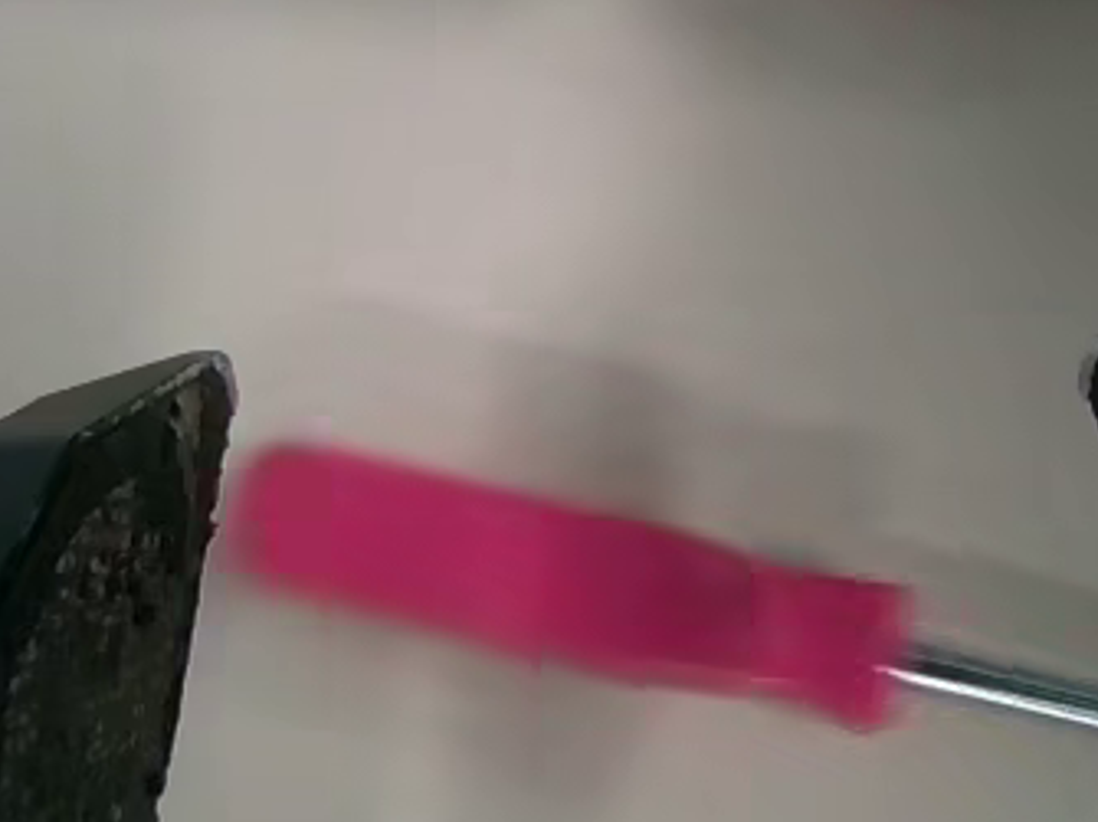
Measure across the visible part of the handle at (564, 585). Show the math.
True size ≈ 2.0 cm
Endpoints: (546, 663), (584, 504)
Size in the image = sqrt((584 - 546)^2 + (663 - 504)^2) = 163 px
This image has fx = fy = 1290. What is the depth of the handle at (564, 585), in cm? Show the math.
Distance = focal length * true size / size in the image = 1290 * 2.0 / 163 = 15.8 cm
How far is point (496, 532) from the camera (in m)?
0.161
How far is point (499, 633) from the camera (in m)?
0.155
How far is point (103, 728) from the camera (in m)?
0.074
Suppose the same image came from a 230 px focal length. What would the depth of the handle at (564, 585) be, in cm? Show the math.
Distance = focal length * true size / size in the image = 230 * 2.0 / 163 = 2.8 cm
